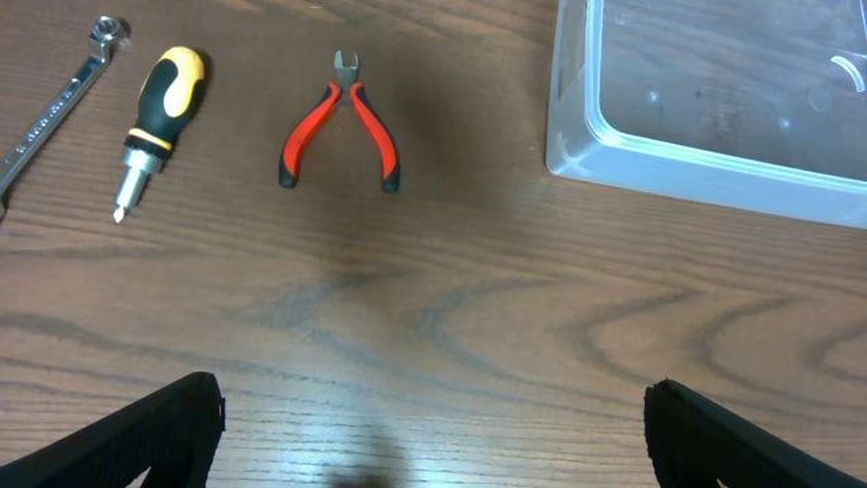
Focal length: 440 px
> What is the depth gap between the gripper fingertips and the pliers, along the approach direction only? Use centimetres. Digits only.
23.5
> What is the depth gap between the gripper fingertips and the yellow-handled screwdriver, along the approach direction only? Use centimetres. Digits only.
22.0
> What is the depth gap between the gripper fingertips and the wrench, along the approach direction only? Use centimetres. Digits only.
25.4
> To grab the wrench, do I steer left or right?
left
> Is the yellow-handled screwdriver right of the gripper or left of it?
left
> Is the pliers left or right of the gripper, and by how much? Use centimetres. Digits only. Count right as positive.
-9.2
